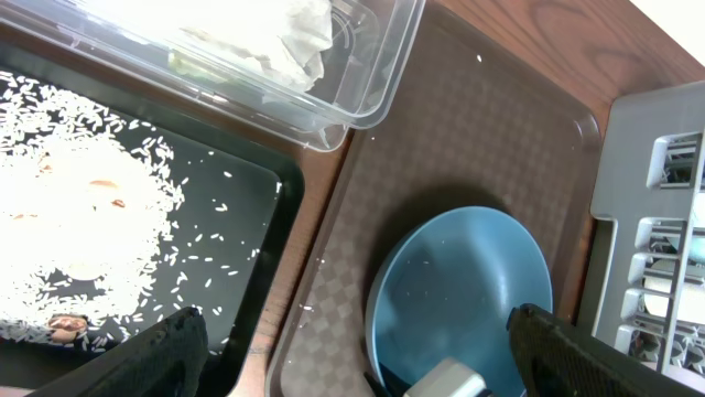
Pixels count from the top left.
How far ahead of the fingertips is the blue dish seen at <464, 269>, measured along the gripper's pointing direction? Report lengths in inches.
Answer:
I'd say 8.6 inches.
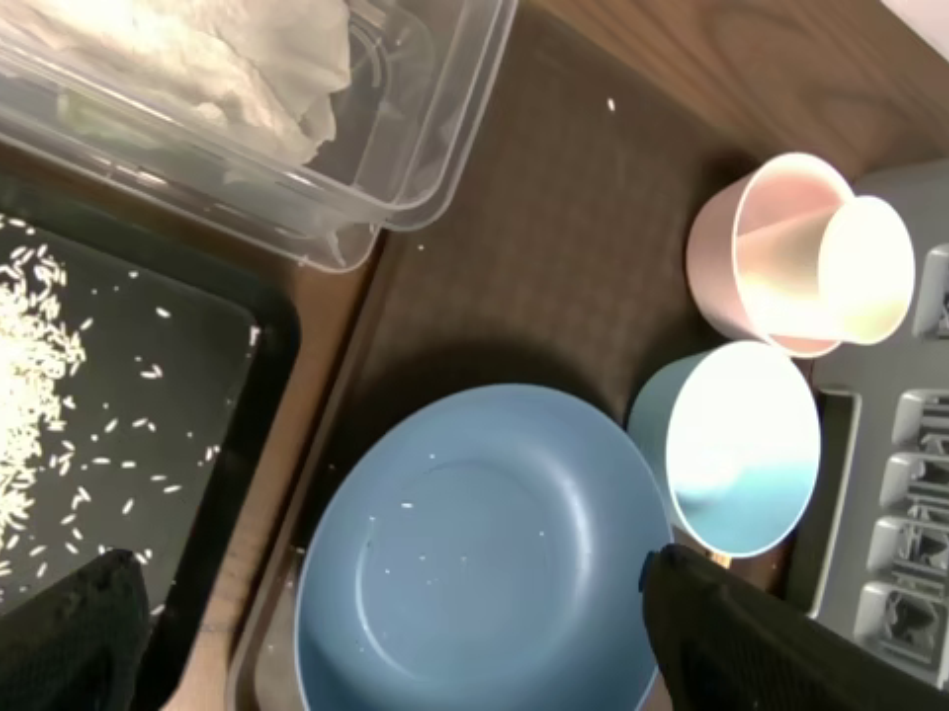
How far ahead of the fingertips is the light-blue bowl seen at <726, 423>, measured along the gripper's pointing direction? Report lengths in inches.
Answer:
I'd say 10.5 inches.
